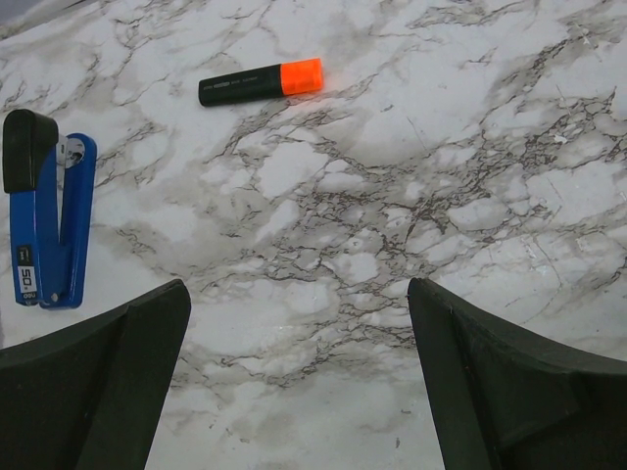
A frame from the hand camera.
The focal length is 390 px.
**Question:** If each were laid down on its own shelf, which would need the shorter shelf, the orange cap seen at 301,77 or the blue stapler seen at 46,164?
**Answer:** The orange cap.

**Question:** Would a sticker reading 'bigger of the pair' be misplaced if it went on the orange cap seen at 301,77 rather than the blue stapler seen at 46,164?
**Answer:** Yes.

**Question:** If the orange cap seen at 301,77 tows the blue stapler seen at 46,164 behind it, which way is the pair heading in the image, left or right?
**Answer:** Right.

